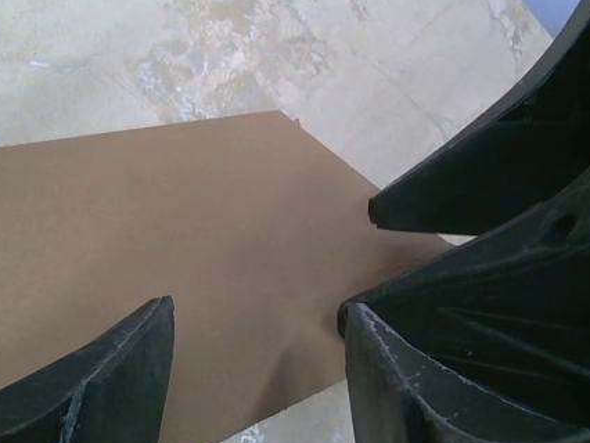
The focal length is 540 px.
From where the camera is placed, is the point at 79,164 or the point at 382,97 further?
the point at 382,97

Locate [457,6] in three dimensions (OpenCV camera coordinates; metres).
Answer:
(0.144, -0.191, 0.479)

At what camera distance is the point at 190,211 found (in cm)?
21.0

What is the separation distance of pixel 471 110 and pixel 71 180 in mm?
338

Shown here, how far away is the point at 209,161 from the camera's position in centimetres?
24.2

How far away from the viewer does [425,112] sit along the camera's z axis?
0.41 m

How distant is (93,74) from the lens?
289 mm

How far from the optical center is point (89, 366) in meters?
0.10

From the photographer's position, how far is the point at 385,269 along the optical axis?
21.2cm

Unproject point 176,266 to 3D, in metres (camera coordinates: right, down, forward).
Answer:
(-0.041, 0.015, 0.184)

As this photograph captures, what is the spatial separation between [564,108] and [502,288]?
7.0 centimetres

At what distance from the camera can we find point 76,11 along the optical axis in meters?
0.29

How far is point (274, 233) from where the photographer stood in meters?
0.21

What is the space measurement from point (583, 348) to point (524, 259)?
0.108ft

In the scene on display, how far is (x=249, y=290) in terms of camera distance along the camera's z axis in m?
0.18

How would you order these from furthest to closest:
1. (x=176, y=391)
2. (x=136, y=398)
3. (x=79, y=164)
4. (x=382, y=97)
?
1. (x=382, y=97)
2. (x=79, y=164)
3. (x=176, y=391)
4. (x=136, y=398)

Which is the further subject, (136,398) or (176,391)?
(176,391)

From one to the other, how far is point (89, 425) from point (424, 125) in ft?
1.21

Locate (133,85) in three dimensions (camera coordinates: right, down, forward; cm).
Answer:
(-9.0, -7.6, 29.9)

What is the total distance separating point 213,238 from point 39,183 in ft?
0.24

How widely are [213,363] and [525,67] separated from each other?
1.514ft

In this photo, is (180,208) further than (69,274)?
Yes

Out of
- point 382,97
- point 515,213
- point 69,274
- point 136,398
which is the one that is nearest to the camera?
point 136,398
